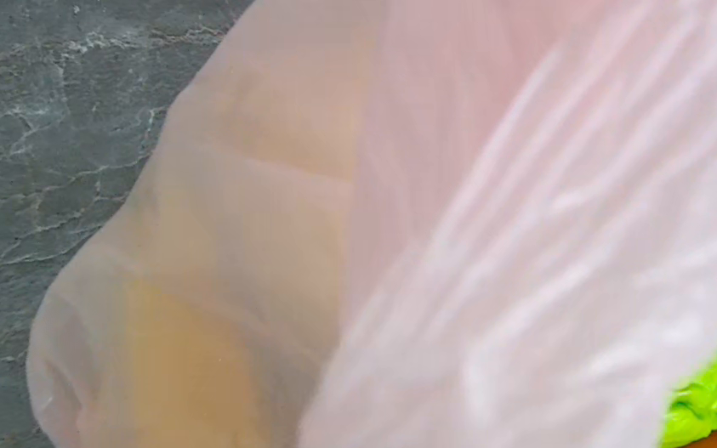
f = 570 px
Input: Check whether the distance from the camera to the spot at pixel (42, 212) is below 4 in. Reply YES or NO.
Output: NO
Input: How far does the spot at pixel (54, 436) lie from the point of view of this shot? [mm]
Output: It's roughly 157 mm from the lens.
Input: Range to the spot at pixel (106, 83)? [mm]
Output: I'd estimate 174 mm.
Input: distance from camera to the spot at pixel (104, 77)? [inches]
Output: Maybe 6.8 in.
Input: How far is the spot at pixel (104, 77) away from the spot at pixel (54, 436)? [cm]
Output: Best guess: 8.9 cm.
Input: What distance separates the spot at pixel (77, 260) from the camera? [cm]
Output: It's about 16.5 cm away.
